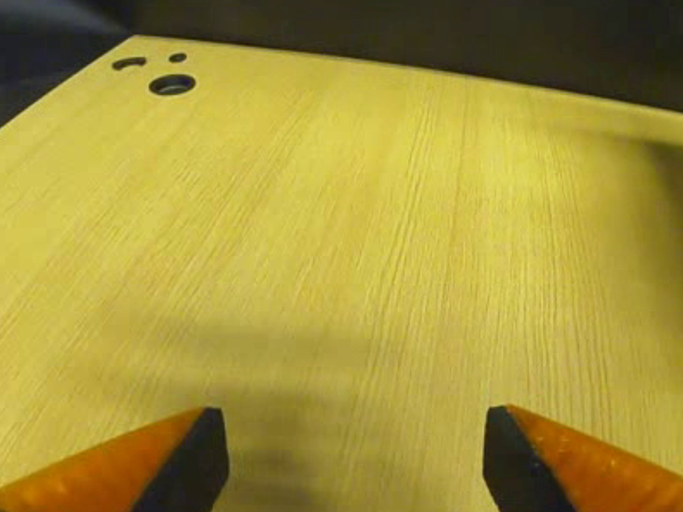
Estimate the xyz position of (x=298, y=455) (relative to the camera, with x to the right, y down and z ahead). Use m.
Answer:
(-0.024, 0.126, 0.287)

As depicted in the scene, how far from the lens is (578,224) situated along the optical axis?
44.6 cm

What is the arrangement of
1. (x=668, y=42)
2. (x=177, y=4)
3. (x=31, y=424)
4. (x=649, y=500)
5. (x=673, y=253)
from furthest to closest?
(x=177, y=4)
(x=668, y=42)
(x=673, y=253)
(x=31, y=424)
(x=649, y=500)

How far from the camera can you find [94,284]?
0.366 metres

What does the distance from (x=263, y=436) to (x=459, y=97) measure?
0.484 meters

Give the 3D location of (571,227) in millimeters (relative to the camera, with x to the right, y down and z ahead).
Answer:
(195, -23, 442)

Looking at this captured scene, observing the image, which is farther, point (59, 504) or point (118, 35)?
point (118, 35)

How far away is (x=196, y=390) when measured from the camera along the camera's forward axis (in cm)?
31.4

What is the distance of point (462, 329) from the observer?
0.360 meters

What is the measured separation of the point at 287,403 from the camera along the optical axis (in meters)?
0.313

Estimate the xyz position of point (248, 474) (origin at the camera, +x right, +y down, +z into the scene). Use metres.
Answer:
(-0.050, 0.136, 0.276)

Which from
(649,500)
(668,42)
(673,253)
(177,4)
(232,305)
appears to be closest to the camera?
(649,500)

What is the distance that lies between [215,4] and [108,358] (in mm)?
487

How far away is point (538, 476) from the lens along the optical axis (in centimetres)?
11.6

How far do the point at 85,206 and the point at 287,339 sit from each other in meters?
0.222

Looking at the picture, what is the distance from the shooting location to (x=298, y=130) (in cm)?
53.4

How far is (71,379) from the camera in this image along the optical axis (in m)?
0.306

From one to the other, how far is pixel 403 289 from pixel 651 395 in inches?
7.58

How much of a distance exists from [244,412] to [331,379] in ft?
0.185

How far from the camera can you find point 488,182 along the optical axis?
0.486 m

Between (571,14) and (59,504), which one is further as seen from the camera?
(571,14)

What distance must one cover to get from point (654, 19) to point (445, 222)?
13.75 inches

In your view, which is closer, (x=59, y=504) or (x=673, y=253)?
(x=59, y=504)
